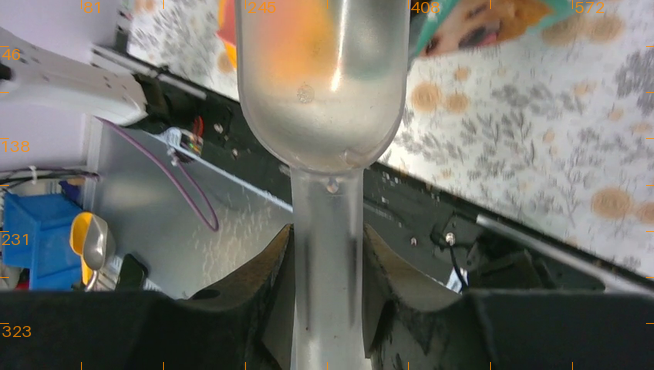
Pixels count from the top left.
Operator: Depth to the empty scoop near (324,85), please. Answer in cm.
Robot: 11.2 centimetres
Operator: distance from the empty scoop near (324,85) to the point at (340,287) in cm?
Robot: 7.8 centimetres
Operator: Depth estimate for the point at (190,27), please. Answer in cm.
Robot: 61.3 centimetres
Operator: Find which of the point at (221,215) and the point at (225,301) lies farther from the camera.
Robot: The point at (221,215)
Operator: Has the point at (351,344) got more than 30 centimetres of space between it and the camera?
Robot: No
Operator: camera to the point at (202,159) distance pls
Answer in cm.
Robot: 65.1 centimetres
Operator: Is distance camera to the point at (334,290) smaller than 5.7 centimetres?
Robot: No
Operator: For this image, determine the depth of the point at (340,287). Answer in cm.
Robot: 13.4 centimetres
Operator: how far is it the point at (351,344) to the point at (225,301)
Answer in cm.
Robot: 9.0 centimetres
